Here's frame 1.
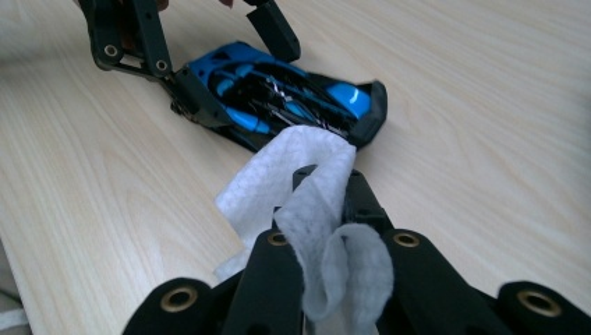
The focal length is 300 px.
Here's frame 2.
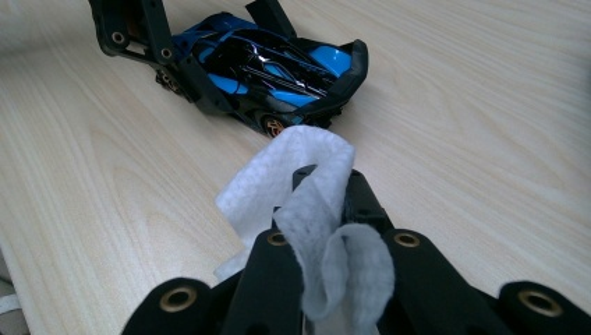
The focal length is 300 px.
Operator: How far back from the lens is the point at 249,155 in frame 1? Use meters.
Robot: about 0.196 m
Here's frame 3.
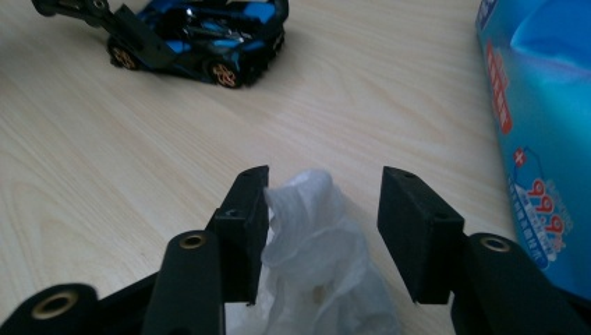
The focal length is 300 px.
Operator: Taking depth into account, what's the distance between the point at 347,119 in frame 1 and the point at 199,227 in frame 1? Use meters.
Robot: about 0.103 m
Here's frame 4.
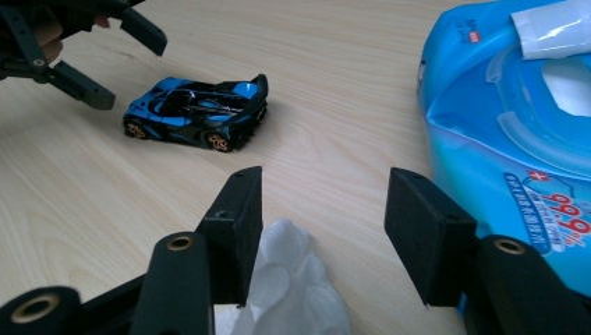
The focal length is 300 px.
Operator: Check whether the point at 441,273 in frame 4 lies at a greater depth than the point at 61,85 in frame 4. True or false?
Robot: false
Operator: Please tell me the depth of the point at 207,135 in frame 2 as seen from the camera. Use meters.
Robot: about 0.193 m
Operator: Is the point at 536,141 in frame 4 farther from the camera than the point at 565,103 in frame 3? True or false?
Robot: true
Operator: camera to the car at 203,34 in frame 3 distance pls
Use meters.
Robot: about 0.204 m
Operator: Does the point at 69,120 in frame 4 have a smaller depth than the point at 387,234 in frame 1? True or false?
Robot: false
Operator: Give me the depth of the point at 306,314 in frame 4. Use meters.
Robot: about 0.154 m
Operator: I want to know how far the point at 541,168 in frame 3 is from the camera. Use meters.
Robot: about 0.110 m
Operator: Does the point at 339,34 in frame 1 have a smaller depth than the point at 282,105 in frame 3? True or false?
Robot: false
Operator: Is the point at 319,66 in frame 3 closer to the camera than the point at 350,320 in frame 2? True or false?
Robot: false
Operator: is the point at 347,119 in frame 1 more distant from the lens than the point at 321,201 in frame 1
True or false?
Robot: true
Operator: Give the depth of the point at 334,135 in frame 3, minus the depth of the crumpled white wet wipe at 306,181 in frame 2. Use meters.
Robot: 0.081 m
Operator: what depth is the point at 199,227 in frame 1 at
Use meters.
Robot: about 0.171 m
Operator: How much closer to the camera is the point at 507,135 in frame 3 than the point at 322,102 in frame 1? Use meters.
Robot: 0.047 m
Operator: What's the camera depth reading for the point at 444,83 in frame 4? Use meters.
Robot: about 0.184 m
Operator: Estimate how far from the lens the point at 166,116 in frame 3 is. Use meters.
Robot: about 0.199 m
